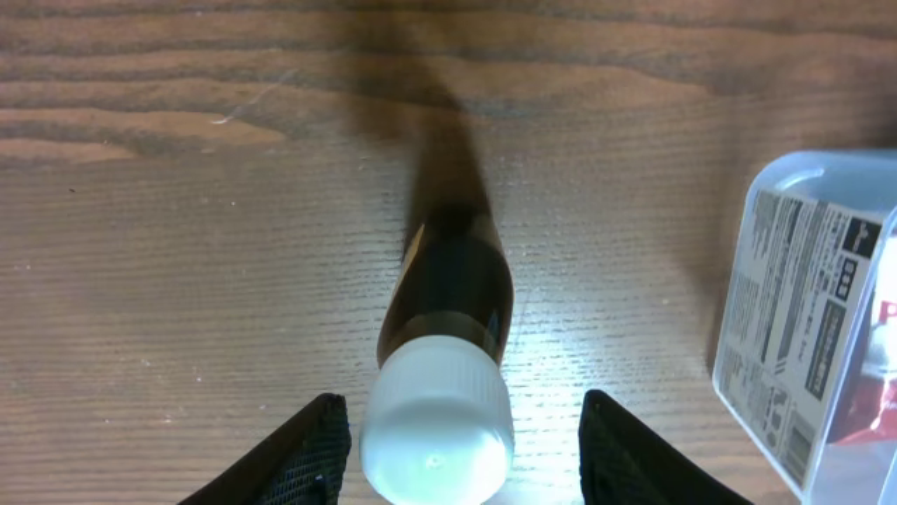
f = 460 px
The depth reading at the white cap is 8 centimetres.
